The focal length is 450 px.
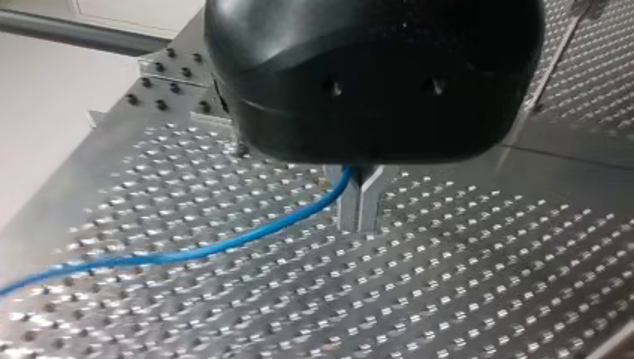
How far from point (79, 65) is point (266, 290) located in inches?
66.70

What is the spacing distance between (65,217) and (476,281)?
1.012 ft

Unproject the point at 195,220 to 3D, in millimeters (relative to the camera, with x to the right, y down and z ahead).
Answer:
(-97, 24, 349)

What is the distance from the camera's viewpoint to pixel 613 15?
68.1cm

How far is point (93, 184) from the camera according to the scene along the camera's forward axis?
0.366 metres

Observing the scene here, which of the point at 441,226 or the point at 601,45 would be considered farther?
the point at 601,45

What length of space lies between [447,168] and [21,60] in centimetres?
181.1

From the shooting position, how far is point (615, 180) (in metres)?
0.426

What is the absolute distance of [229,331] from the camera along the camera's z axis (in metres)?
0.291

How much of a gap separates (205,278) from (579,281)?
27.6cm

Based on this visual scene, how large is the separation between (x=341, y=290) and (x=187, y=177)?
163 millimetres

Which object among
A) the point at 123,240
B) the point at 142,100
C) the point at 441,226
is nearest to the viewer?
the point at 123,240

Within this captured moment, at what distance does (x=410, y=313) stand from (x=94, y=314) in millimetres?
206

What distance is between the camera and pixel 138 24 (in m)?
1.858

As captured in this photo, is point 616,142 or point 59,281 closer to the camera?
point 59,281

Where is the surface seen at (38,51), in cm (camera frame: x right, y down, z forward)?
(-106.7, -52.1, 171.8)

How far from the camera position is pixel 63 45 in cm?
175.6

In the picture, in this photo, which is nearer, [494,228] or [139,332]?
[139,332]

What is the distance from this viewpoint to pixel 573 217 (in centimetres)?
38.8

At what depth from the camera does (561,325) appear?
0.316m

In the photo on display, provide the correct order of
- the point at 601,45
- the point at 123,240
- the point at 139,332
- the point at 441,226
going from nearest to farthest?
the point at 139,332 < the point at 123,240 < the point at 441,226 < the point at 601,45

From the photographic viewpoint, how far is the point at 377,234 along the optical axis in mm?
356

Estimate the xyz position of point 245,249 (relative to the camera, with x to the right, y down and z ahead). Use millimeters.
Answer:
(-55, 44, 336)
